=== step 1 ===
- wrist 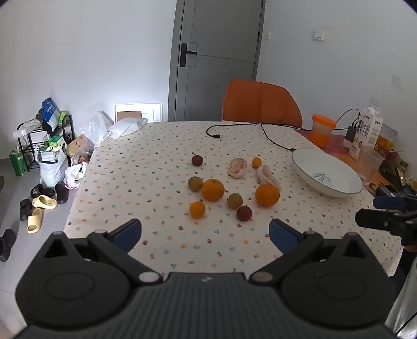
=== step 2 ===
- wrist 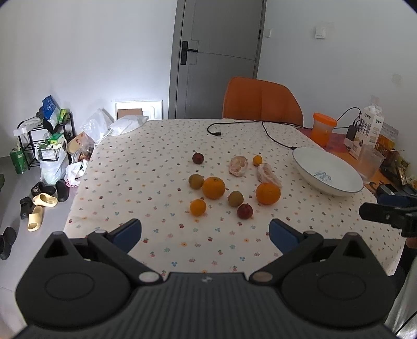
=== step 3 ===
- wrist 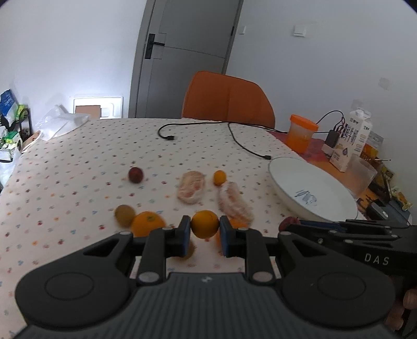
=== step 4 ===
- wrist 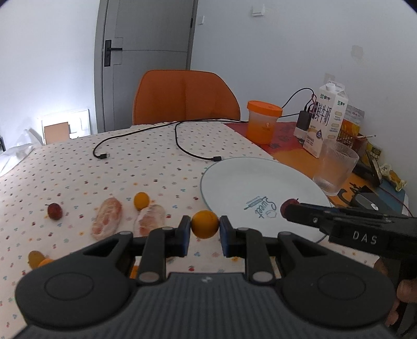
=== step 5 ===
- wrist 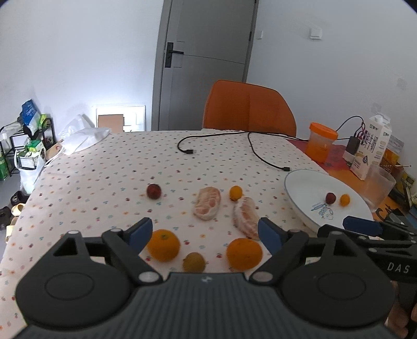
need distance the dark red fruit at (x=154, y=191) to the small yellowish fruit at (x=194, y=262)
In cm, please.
14.2 cm
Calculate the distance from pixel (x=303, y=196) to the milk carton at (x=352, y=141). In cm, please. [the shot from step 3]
35.7 cm
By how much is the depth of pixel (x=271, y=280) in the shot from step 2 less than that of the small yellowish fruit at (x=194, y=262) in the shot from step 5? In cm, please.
14.1 cm
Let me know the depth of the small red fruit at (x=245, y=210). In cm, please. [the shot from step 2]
29.4 cm
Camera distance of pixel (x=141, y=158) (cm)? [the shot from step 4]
38.6 cm
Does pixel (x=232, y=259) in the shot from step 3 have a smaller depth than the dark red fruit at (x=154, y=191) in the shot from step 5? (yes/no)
yes
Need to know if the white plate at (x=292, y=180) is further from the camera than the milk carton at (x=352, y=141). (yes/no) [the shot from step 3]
no
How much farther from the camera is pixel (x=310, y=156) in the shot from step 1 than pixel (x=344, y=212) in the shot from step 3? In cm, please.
18.4 cm
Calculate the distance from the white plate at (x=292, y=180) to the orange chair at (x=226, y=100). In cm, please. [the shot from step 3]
60.4 cm
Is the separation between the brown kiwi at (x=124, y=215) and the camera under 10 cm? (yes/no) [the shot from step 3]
no
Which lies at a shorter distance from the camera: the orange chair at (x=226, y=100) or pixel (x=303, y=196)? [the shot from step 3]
pixel (x=303, y=196)
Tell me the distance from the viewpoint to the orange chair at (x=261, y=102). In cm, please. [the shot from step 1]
96.3 cm
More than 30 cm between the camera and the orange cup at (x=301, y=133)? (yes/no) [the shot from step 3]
yes
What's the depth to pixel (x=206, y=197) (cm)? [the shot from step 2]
33.5 cm
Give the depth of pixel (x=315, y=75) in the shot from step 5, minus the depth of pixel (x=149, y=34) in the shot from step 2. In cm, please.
-38.6 cm
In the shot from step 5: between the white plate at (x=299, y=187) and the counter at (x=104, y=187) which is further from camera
the white plate
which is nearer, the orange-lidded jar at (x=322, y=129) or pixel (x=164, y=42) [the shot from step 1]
the orange-lidded jar at (x=322, y=129)
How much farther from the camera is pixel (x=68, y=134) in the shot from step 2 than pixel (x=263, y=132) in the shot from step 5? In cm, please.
84.3 cm
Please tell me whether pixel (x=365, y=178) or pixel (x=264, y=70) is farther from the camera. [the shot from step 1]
pixel (x=264, y=70)
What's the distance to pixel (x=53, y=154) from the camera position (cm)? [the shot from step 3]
29.2 cm
